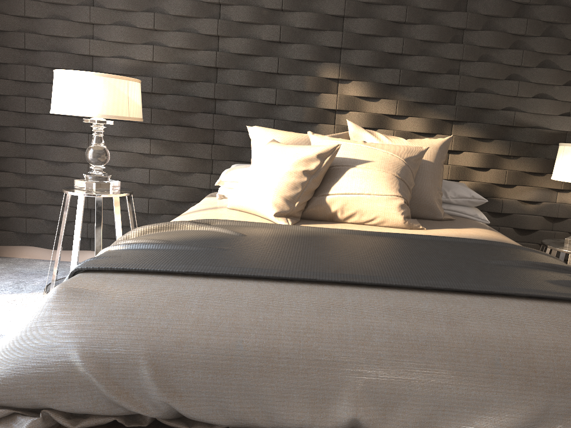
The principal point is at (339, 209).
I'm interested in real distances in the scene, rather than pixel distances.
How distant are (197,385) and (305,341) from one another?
28cm

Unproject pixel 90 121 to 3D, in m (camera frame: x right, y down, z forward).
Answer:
(-1.36, -0.48, 2.69)

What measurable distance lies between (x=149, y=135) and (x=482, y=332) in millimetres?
2680

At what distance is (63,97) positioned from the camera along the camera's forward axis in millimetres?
2513

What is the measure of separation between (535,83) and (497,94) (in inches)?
10.5

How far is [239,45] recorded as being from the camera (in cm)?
316

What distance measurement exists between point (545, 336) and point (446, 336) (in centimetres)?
28

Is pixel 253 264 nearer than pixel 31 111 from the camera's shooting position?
Yes

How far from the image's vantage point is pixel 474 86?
129 inches

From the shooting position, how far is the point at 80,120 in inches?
127

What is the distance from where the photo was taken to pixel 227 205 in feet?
8.58

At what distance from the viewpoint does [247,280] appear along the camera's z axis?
56.2 inches

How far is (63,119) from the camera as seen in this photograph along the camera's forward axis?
10.4 feet

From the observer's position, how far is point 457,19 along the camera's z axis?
3200mm

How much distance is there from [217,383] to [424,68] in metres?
2.59

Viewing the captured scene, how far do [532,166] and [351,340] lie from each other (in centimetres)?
255

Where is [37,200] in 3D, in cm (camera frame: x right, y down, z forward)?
(-201, -5, 326)

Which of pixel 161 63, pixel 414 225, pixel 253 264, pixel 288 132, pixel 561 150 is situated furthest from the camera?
pixel 161 63

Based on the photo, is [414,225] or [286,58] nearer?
[414,225]

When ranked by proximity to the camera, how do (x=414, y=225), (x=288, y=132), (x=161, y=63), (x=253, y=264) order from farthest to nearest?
(x=161, y=63) > (x=288, y=132) > (x=414, y=225) > (x=253, y=264)

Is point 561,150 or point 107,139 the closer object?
point 561,150

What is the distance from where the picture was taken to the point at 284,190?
219cm

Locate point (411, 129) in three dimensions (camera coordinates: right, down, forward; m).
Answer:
(0.49, -0.54, 3.30)
